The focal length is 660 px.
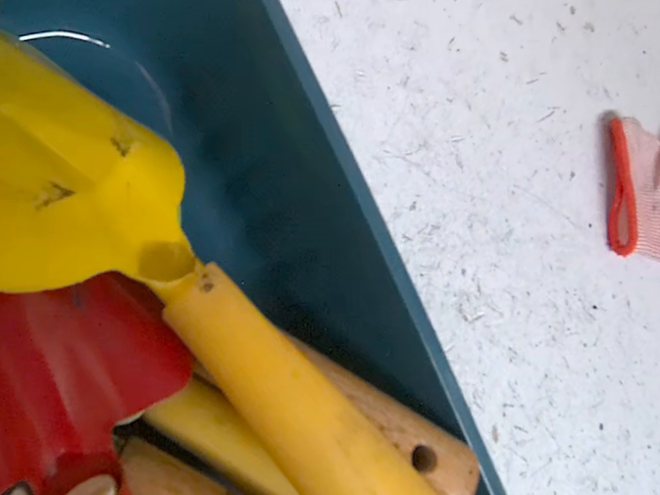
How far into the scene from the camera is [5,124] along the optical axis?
15.4 cm

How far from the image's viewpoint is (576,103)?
0.355 metres

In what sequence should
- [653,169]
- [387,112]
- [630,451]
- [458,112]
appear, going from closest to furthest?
1. [387,112]
2. [458,112]
3. [630,451]
4. [653,169]

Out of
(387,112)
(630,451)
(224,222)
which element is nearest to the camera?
(224,222)

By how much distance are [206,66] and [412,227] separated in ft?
0.361

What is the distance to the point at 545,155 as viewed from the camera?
0.335 m

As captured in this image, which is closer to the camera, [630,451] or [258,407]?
[258,407]

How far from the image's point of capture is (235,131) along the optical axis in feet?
0.742

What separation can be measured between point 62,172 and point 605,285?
0.282 meters

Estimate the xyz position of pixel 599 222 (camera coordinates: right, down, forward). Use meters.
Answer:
(0.135, -0.015, 0.352)

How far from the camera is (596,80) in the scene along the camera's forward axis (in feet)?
1.209

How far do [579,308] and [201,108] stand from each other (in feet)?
0.682

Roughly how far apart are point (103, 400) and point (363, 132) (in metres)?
0.157

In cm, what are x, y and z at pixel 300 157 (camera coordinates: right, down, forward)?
(-1.1, -2.9, 21.4)

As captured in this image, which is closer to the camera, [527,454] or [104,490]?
[104,490]

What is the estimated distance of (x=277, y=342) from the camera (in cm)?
16.1

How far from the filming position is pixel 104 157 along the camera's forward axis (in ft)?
0.514

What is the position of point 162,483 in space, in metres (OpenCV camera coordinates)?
(-0.043, 0.054, 0.166)

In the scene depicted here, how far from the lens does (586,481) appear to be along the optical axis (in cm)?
32.0

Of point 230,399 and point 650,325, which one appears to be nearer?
point 230,399

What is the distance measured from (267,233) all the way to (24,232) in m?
0.099

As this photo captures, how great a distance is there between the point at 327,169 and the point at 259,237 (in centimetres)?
4.2

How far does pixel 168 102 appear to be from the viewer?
22.4cm
